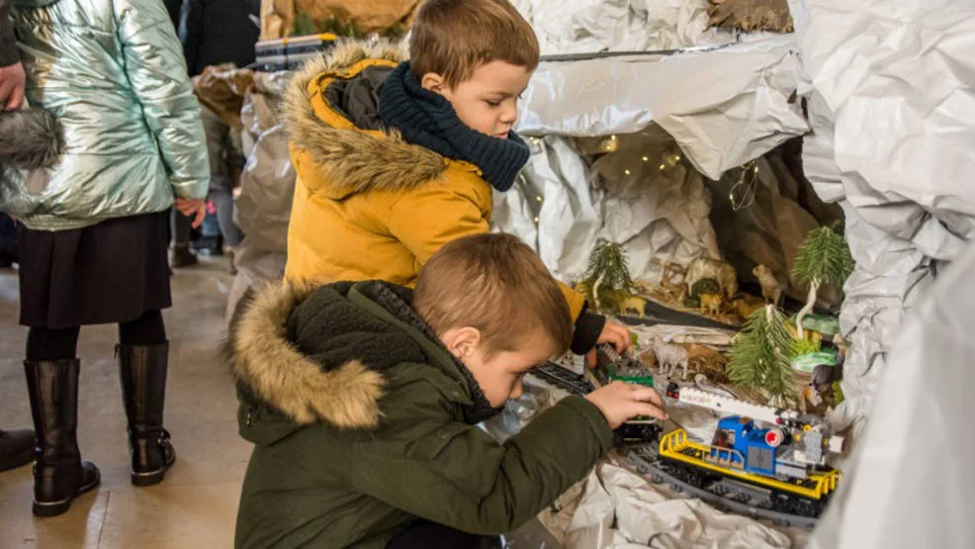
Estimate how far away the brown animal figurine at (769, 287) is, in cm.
222.9
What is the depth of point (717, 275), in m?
2.29
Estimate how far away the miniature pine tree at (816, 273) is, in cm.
177.5
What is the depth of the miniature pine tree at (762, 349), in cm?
164.8
